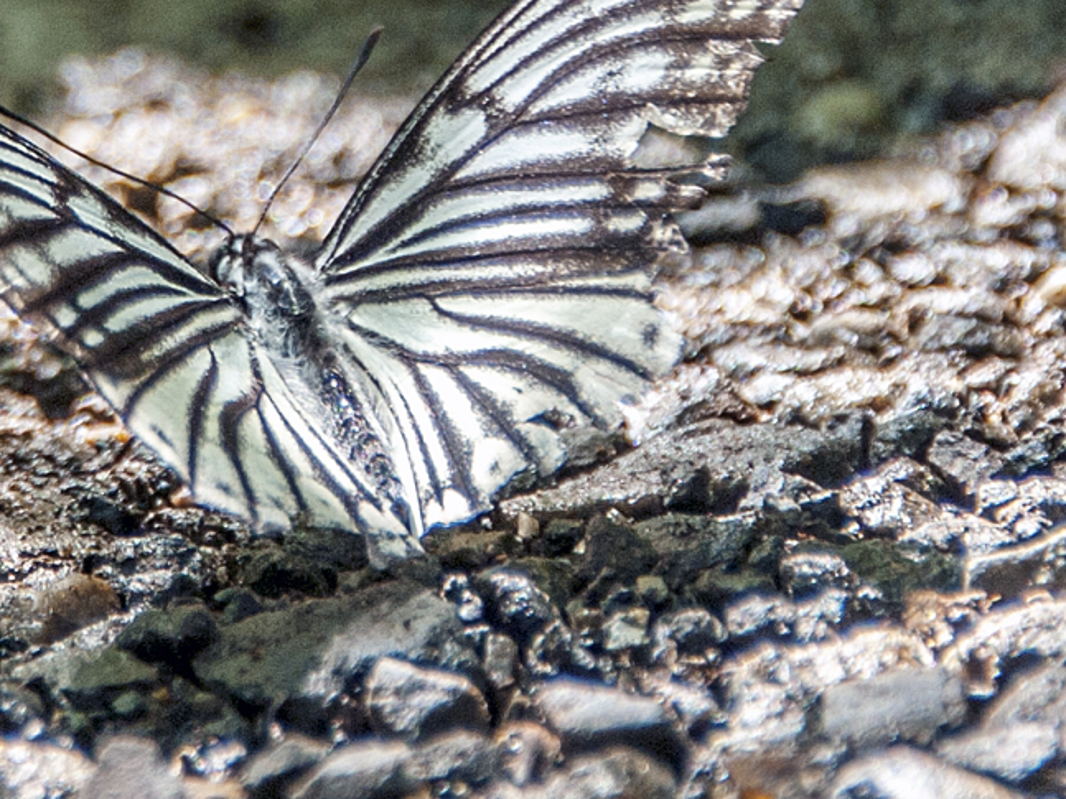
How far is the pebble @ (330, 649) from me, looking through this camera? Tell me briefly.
From the lens, the pebble @ (330, 649) is about 139 mm away.
